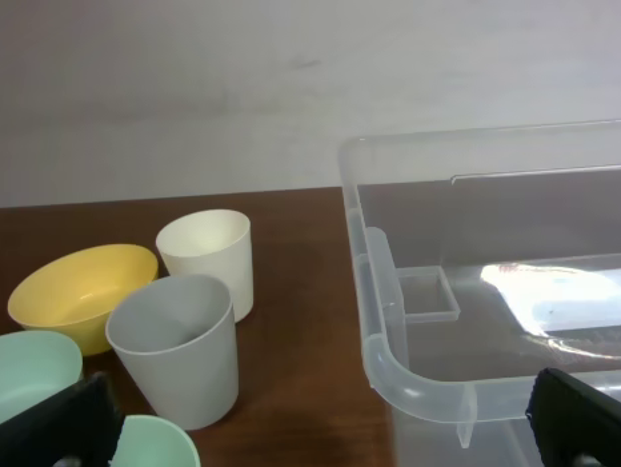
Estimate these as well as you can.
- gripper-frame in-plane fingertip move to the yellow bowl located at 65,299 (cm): 24.6 to the left, 15.2 down
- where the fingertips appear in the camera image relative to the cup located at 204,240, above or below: below
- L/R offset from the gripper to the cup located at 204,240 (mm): 109 to the left
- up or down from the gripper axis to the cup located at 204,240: down
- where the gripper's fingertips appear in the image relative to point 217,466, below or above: above
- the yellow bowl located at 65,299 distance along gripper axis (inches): 10.4
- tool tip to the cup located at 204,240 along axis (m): 0.268
